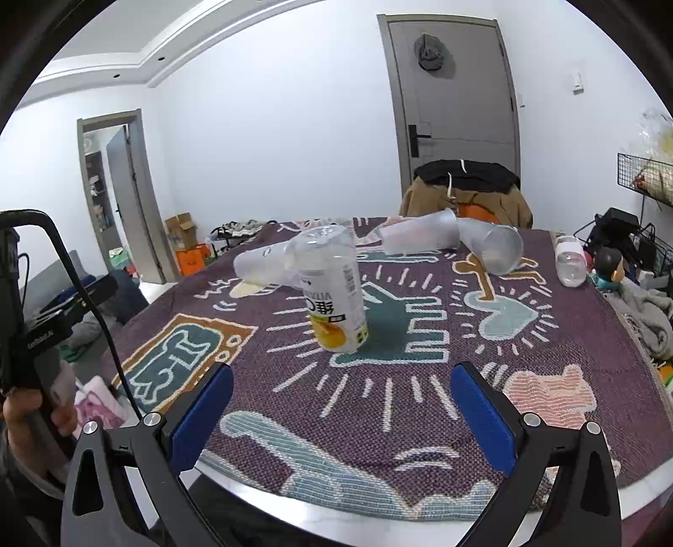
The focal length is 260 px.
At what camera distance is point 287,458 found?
0.179 meters

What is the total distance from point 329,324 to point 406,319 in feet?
0.368

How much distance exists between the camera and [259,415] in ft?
0.726

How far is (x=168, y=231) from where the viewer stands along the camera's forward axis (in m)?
2.336

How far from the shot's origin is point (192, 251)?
2.375m

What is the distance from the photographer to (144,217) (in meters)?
2.236

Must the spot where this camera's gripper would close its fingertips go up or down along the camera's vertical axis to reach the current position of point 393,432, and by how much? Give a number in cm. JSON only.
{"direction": "down", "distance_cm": 8.4}

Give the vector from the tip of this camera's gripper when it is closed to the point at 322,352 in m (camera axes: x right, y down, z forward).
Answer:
(-0.022, 0.036, 0.164)

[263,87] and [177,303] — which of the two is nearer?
[177,303]

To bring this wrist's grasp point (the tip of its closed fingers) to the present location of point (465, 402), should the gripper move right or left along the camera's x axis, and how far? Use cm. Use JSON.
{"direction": "right", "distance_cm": 5.0}

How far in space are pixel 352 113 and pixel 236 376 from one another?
1.841 m

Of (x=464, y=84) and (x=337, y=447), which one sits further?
(x=464, y=84)

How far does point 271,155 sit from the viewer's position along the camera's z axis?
5.956ft

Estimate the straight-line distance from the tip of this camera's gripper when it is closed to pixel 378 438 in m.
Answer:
0.110

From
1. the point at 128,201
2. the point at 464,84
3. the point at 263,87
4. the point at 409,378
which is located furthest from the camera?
the point at 128,201

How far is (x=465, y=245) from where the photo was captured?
511mm

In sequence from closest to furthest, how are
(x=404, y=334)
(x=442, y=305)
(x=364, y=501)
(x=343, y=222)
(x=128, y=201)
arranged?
(x=364, y=501), (x=404, y=334), (x=442, y=305), (x=343, y=222), (x=128, y=201)

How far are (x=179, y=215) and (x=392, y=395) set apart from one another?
2904mm

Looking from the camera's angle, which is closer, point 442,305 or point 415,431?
point 415,431

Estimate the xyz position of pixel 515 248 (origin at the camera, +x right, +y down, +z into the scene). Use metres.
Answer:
(0.299, -0.069, 0.365)

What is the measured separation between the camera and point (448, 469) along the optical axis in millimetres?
151

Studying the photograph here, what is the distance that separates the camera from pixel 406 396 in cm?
22.3

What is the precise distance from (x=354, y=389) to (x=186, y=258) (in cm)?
278.5

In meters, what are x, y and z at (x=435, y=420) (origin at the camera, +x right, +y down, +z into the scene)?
(0.083, 0.113, 0.194)

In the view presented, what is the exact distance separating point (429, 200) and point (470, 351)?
38.01 inches

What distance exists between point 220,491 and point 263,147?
216.5cm

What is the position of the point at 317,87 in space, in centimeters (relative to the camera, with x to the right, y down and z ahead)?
(-16.5, -146.7, 145.7)
